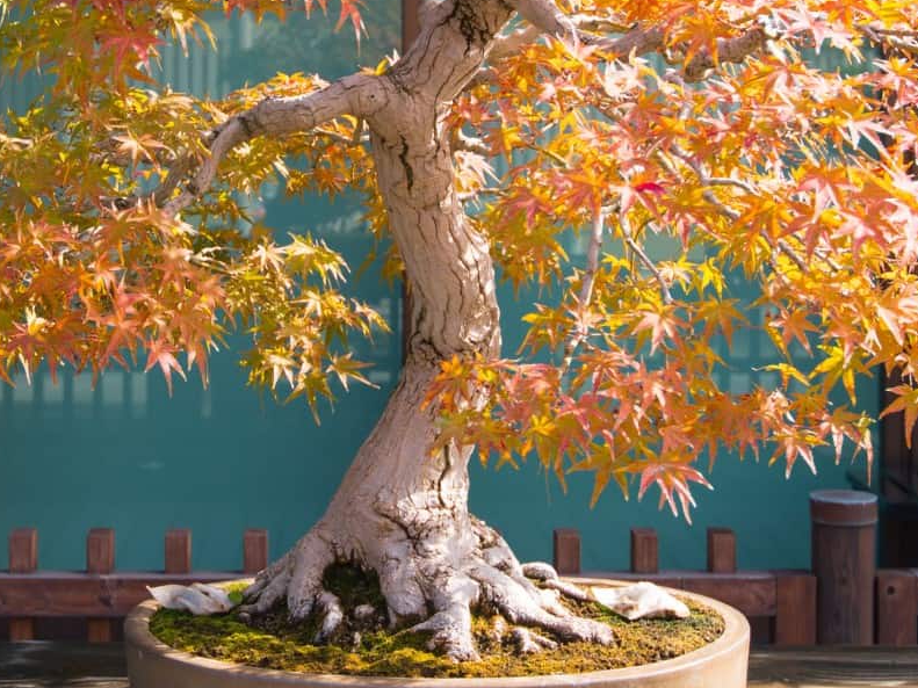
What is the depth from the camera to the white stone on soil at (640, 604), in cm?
194.2
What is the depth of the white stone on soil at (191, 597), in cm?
195.4
